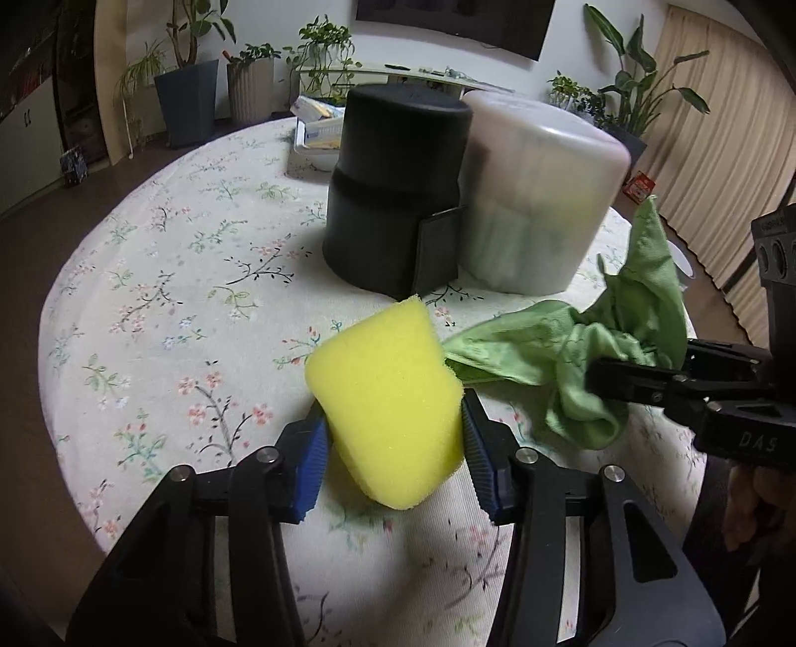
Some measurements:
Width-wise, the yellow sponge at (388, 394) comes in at 49 millimetres.
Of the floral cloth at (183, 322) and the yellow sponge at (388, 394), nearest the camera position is the yellow sponge.
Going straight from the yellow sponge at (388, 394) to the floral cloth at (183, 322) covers 137 millimetres.
